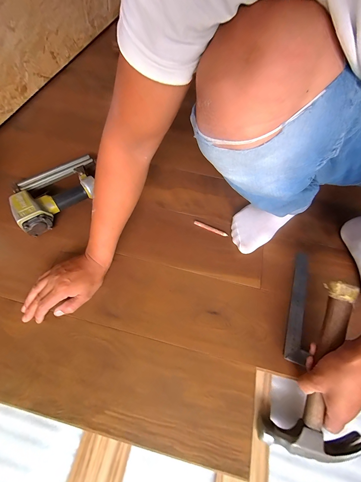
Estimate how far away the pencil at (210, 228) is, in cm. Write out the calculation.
Opposite edges: (193, 221), (228, 236)
Real span across the view: about 9.4 cm
Apparent span = sqrt((228 - 193)^2 + (236 - 221)^2) = 38 px
Focal length: about 220 px
Depth = focal length * real span / apparent span = 220 * 9.4 / 38 = 54.4 cm
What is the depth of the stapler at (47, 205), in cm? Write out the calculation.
Opposite edges: (11, 213), (94, 180)
Real span across the view: about 22.2 cm
Apparent span = sqrt((94 - 11)^2 + (213 - 180)^2) = 89 px
Depth = focal length * real span / apparent span = 220 * 22.2 / 89 = 54.9 cm
